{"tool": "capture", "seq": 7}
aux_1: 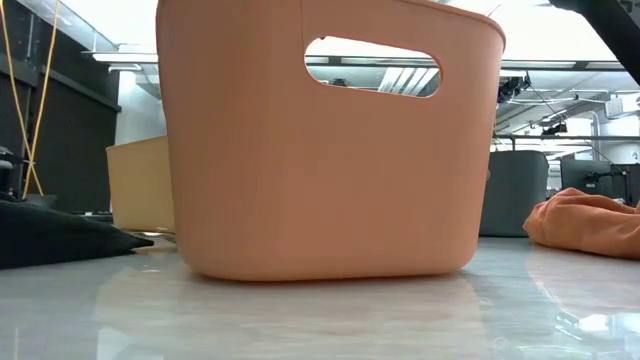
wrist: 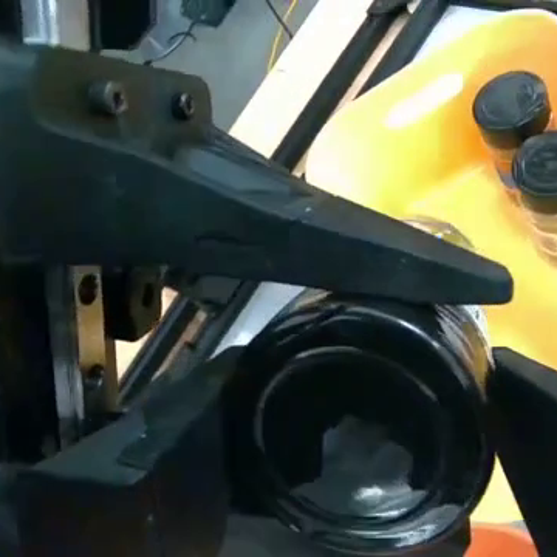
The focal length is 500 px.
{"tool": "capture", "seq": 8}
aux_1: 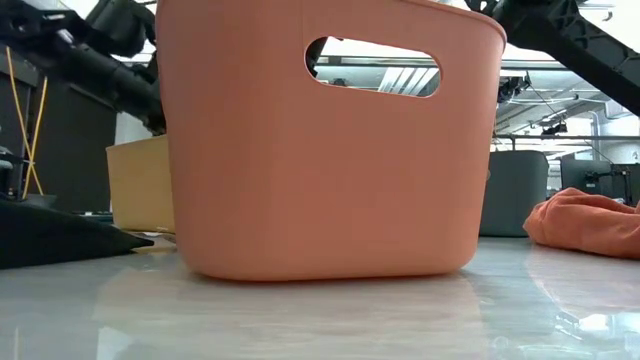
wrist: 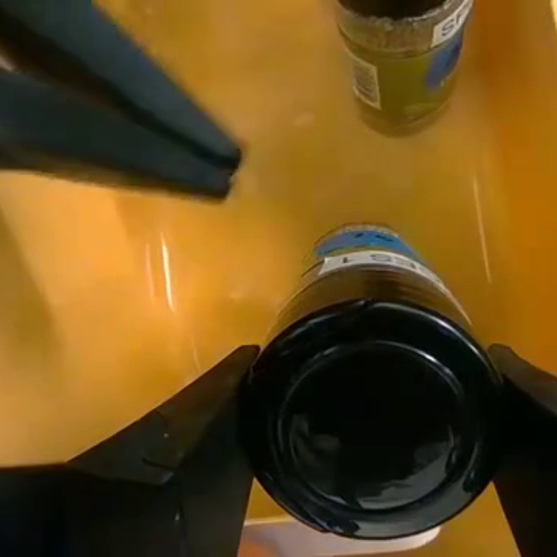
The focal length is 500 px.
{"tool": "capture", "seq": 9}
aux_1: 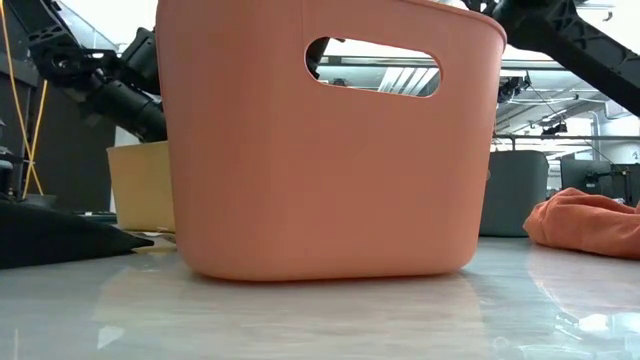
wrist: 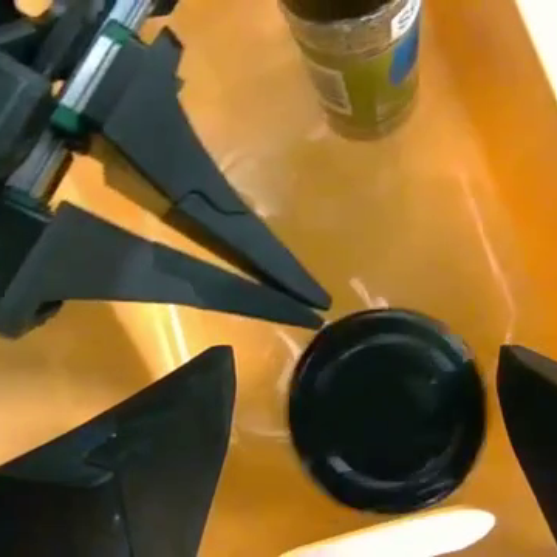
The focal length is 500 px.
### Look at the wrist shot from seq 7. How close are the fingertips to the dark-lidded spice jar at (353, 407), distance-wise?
The dark-lidded spice jar at (353, 407) is 2.7 centimeters away.

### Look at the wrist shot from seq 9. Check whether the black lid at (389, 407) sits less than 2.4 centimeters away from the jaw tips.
yes

